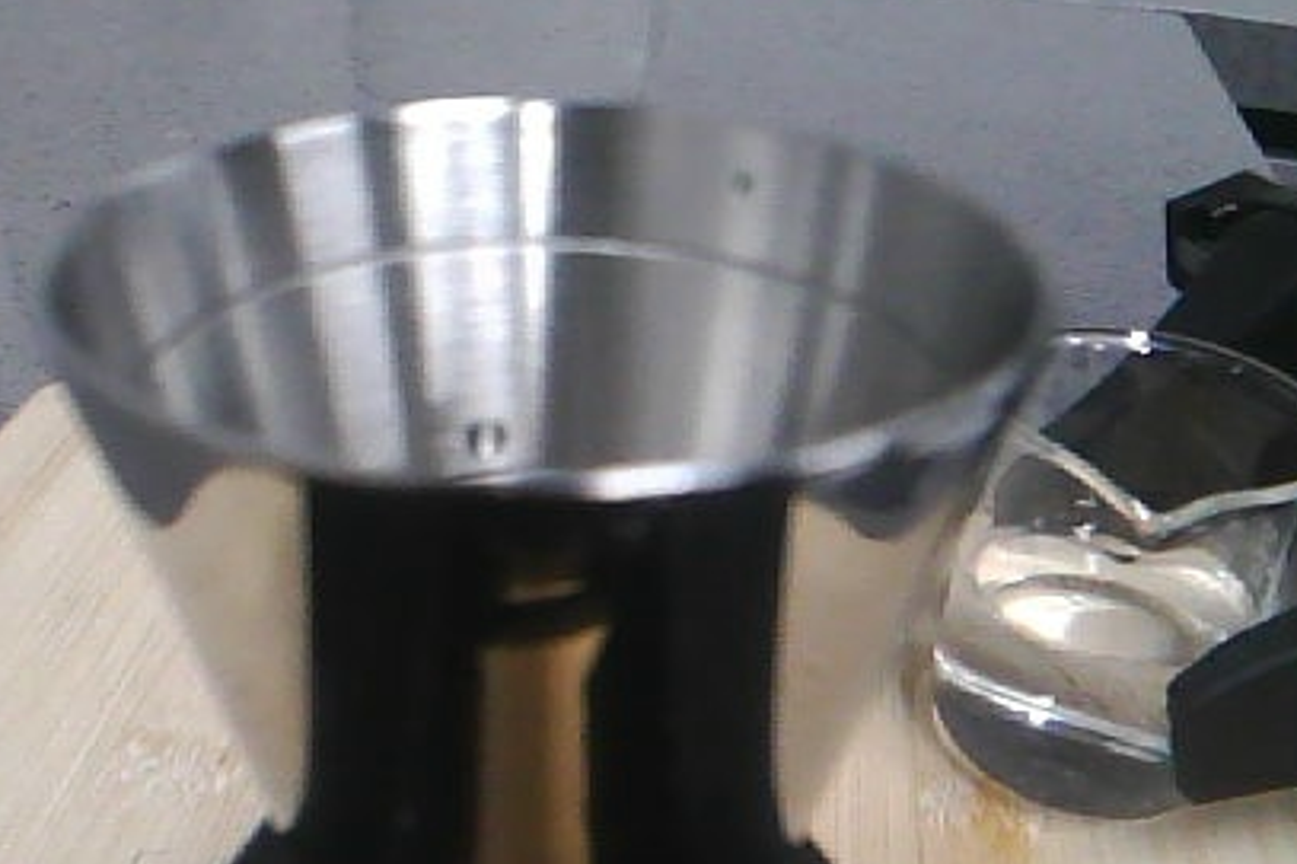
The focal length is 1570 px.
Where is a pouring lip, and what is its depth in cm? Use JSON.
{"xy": [957, 419], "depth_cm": 6.6}
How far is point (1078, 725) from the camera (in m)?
0.24
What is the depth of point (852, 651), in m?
0.07
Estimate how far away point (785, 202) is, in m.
0.10
